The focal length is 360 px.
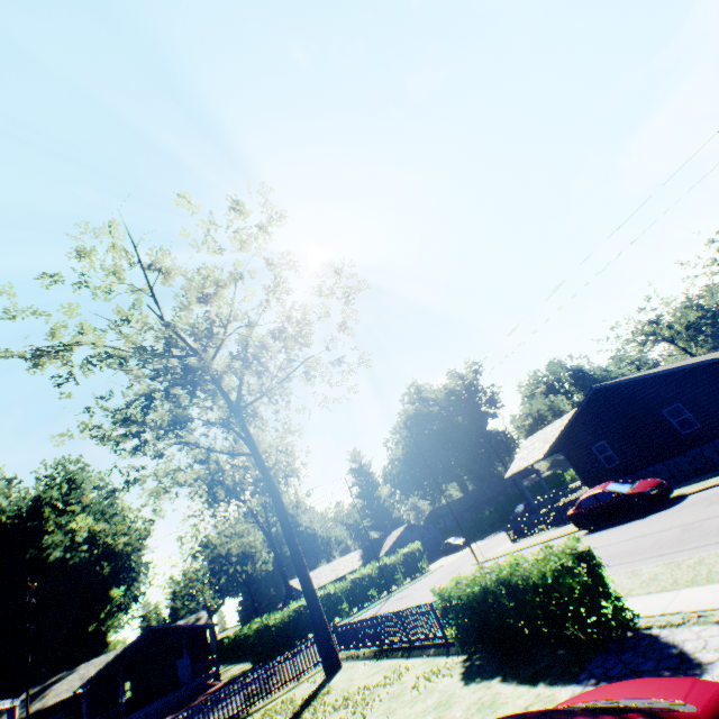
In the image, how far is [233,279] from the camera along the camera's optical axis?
17391 mm

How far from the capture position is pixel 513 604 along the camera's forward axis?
348 inches

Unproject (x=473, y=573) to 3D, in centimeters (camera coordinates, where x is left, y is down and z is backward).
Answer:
(-340, 638, -1071)

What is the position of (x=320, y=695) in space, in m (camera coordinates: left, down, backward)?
(1.44, 12.49, -13.34)

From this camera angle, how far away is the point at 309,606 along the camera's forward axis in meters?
17.3

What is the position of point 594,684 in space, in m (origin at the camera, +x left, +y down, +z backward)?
(-4.07, 5.63, -6.22)

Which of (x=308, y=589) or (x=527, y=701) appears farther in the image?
(x=308, y=589)

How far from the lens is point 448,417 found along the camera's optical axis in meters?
79.8

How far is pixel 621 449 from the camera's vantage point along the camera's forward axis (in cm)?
2352

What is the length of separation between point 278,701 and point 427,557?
40.7 metres

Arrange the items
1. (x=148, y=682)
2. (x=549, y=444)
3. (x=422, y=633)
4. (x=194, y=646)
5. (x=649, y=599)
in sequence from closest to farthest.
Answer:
(x=649, y=599)
(x=422, y=633)
(x=549, y=444)
(x=148, y=682)
(x=194, y=646)

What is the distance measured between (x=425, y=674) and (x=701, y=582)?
752 cm

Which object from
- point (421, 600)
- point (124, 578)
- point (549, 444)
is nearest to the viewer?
point (421, 600)

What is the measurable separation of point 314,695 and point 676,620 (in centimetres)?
1288

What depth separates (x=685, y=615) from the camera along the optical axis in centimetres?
673

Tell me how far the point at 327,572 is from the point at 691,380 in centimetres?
4860

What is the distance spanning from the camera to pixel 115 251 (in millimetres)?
18156

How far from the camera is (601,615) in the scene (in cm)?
711

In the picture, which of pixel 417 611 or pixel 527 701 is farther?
pixel 417 611

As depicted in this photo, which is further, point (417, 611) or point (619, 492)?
point (619, 492)

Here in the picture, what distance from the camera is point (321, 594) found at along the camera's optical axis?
34500mm

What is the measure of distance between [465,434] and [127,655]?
55410mm

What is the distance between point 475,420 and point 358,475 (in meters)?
26.6
